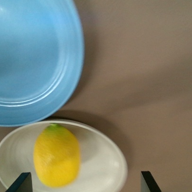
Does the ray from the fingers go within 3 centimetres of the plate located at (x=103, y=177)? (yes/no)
no
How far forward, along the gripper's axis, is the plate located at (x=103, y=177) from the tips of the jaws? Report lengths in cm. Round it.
About 14 centimetres, forward only.
